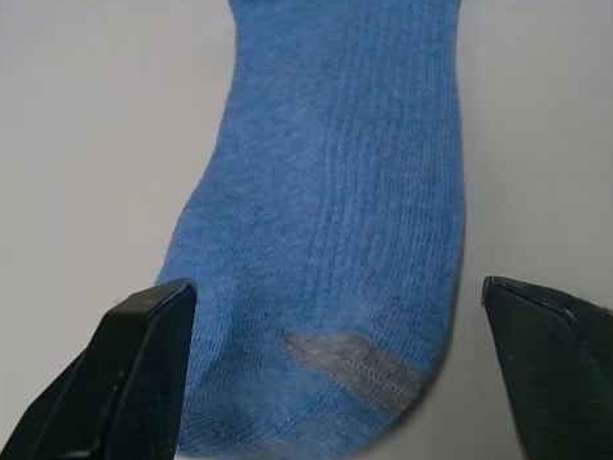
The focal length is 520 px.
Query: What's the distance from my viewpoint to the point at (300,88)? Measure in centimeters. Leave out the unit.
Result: 13.9
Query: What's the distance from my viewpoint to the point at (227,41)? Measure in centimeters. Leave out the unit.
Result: 19.4
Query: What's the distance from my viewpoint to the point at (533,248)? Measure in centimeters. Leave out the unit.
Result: 10.3
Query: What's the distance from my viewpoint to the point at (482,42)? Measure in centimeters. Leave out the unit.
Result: 13.6
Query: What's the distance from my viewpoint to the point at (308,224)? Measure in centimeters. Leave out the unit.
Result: 11.4
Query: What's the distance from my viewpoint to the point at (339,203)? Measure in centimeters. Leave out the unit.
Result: 11.2
